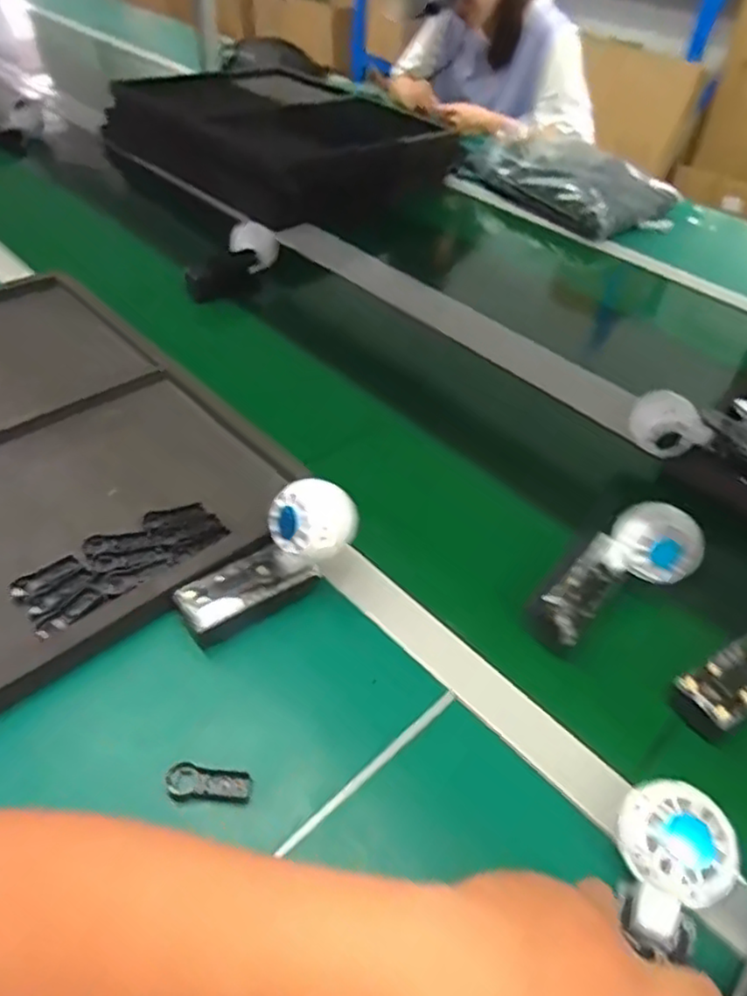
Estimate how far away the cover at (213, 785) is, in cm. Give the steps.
Endpoints: (164, 781), (252, 784)
Physical span ≈ 5.7 cm
Apparent span = √((252 − 164)² + (784 − 781)²) = 88 px
Focal length ≈ 660 px
Distance = focal length × physical span ÷ apparent span = 660 × 5.7 ÷ 88 = 42.8 cm
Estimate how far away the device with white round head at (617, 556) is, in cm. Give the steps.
Endpoints: (538, 615), (694, 521)
Physical span ≈ 14.9 cm
Apparent span = √((694 − 538)² + (615 − 521)²) = 182 px
Distance = focal length × physical span ÷ apparent span = 660 × 14.9 ÷ 182 = 54.0 cm
